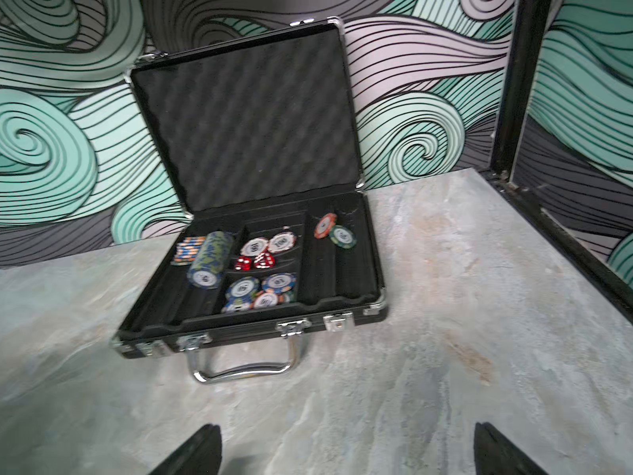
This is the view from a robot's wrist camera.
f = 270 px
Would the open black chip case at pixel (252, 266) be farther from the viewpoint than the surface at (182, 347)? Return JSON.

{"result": true}

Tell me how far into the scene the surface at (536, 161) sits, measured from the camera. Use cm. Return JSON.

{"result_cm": 38}

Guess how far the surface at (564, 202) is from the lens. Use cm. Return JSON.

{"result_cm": 34}

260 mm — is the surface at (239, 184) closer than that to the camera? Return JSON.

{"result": false}

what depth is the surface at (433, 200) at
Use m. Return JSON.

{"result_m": 0.35}

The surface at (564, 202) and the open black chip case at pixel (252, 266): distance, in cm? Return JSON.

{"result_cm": 44}

